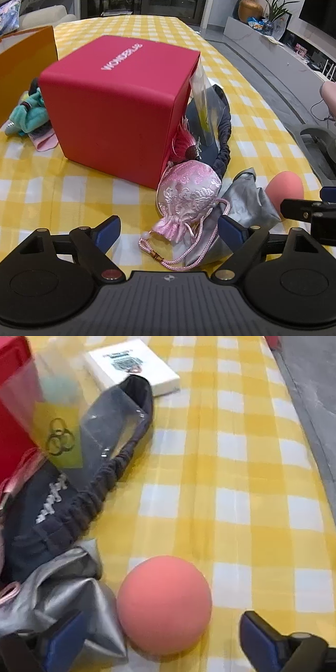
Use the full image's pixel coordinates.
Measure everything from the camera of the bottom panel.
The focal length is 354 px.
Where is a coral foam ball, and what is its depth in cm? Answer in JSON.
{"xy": [164, 605], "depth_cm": 17.3}
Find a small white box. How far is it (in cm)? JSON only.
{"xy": [131, 365], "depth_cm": 33.0}
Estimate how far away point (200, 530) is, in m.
0.242
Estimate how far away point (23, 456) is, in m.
0.249
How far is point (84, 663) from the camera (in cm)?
17.9
